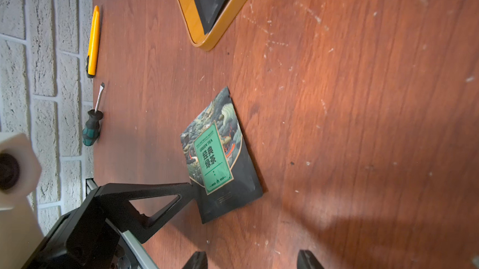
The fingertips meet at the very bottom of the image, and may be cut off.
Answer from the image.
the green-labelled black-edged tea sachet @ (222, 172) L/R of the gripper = left
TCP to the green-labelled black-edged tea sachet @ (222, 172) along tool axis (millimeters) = 73
